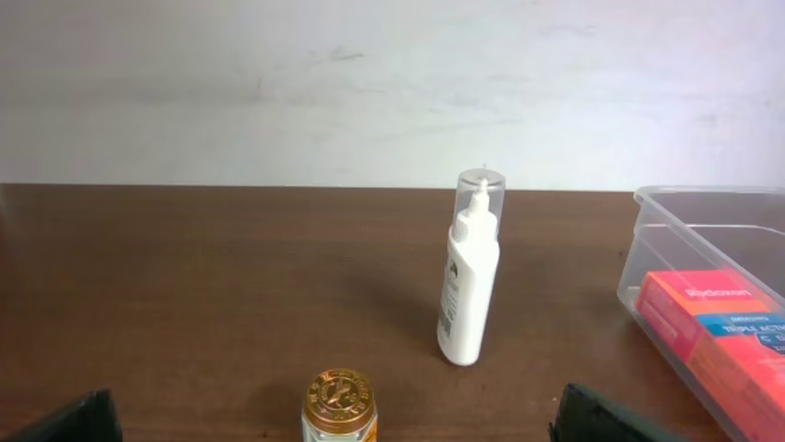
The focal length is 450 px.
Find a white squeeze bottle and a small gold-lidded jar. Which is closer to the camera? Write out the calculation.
White squeeze bottle: at (474, 252), depth ≈ 29.6 cm
Small gold-lidded jar: at (338, 417), depth ≈ 24.7 cm
Comparison: 24.7 < 29.6
Closer: small gold-lidded jar
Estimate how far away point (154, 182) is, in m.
0.657
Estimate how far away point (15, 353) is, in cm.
35.7
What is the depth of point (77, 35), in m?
0.563
